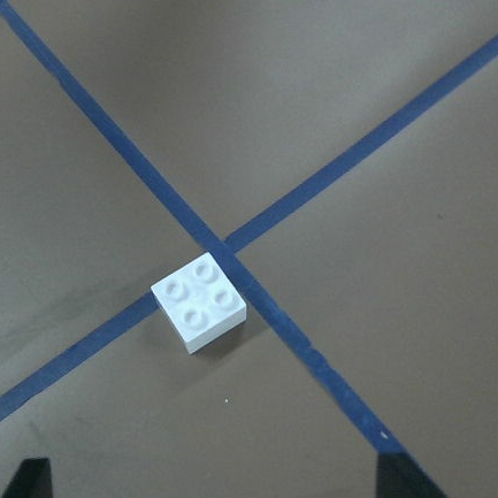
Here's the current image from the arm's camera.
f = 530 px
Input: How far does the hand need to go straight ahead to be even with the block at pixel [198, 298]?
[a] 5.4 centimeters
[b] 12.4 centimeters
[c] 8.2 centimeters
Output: [c] 8.2 centimeters
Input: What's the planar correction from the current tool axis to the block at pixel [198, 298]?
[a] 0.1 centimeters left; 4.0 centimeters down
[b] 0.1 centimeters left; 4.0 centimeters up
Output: [b] 0.1 centimeters left; 4.0 centimeters up
